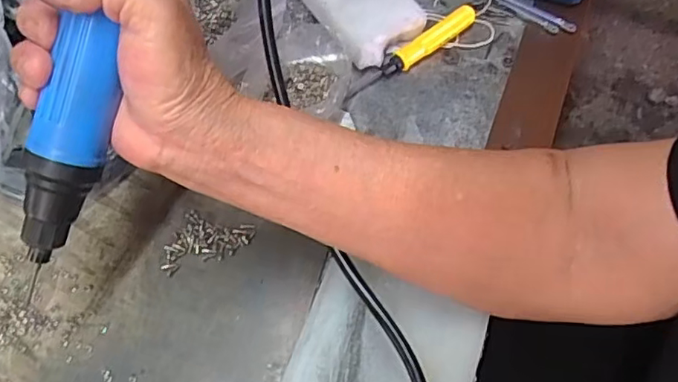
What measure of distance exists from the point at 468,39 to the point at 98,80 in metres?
0.270

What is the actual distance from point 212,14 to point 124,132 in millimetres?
215

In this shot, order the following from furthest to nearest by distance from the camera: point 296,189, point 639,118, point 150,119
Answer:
1. point 639,118
2. point 296,189
3. point 150,119

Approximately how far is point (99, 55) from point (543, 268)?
0.727ft

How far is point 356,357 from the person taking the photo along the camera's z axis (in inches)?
12.37

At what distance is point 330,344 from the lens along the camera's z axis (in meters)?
0.316

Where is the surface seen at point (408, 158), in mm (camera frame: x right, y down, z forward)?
(32, -15, 272)

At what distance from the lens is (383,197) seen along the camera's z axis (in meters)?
0.269

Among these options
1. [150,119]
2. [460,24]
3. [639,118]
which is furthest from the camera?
[639,118]

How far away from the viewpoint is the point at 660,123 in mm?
1095

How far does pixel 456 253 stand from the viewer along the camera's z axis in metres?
0.277

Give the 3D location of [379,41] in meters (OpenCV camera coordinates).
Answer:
(0.027, -0.102, 0.394)

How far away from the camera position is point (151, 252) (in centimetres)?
35.1

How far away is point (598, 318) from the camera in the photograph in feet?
0.967

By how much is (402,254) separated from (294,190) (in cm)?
6.2

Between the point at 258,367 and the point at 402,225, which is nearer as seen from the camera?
the point at 402,225

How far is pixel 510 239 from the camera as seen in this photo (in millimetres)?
275

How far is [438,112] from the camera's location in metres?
0.396

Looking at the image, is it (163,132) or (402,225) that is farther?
(402,225)

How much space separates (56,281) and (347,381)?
183 millimetres

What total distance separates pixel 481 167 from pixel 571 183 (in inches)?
1.72

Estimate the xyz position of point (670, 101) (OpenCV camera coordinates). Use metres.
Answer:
(0.609, -0.165, 1.095)

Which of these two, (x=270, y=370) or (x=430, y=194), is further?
(x=270, y=370)
